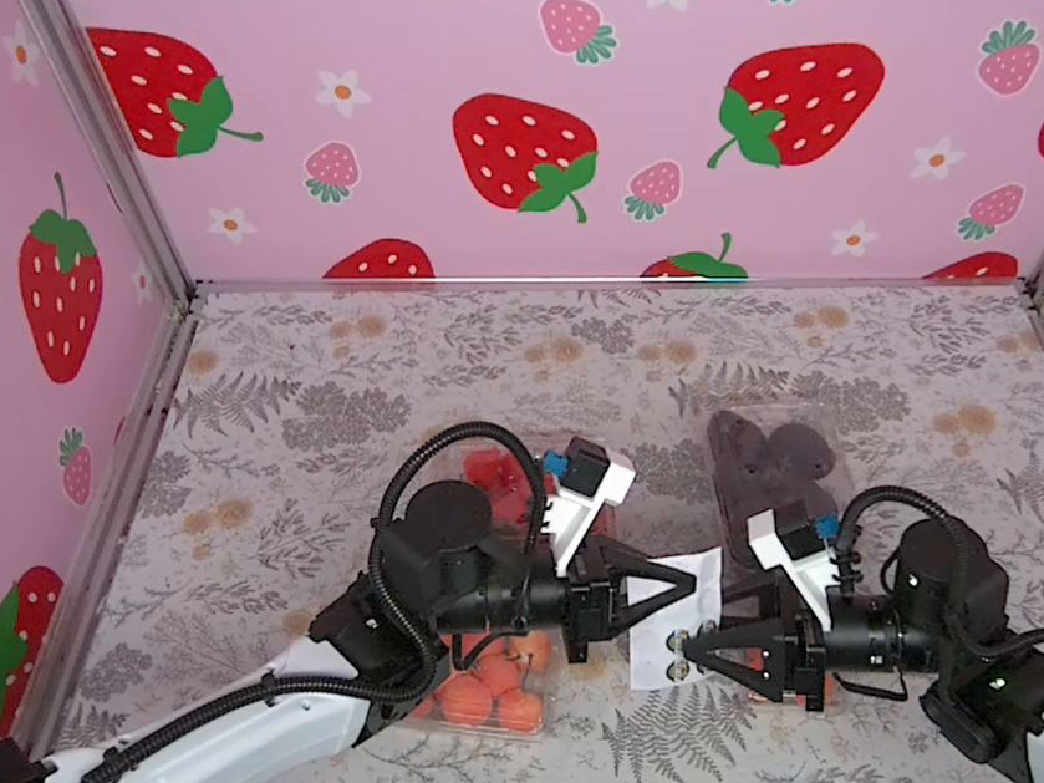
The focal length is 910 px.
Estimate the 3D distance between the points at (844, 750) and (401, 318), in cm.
73.4
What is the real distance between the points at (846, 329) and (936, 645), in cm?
60.8
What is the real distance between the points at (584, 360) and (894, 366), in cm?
39.5
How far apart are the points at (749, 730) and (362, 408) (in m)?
0.573
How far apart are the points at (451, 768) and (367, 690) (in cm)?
32.3
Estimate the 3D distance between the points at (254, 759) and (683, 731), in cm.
47.8
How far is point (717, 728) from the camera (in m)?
0.868
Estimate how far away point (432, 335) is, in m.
1.187
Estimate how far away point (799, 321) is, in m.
1.203
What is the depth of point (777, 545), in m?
0.643
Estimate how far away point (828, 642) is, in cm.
66.5
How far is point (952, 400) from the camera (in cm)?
112.5
